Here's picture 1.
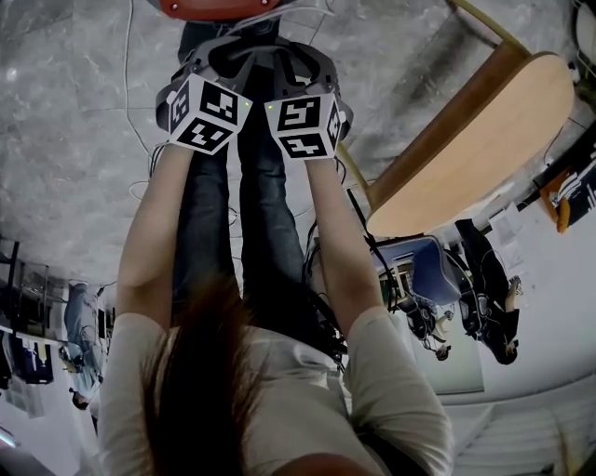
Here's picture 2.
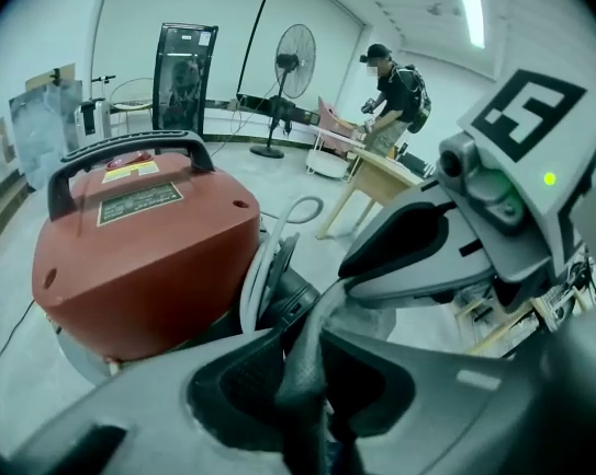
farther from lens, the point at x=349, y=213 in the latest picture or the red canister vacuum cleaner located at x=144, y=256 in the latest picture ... The point at x=349, y=213 in the latest picture
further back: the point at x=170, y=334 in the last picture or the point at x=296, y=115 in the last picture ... The point at x=296, y=115 in the last picture
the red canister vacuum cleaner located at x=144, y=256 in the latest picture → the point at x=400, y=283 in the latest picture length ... 143 mm
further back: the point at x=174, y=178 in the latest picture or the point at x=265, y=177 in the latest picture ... The point at x=265, y=177 in the latest picture
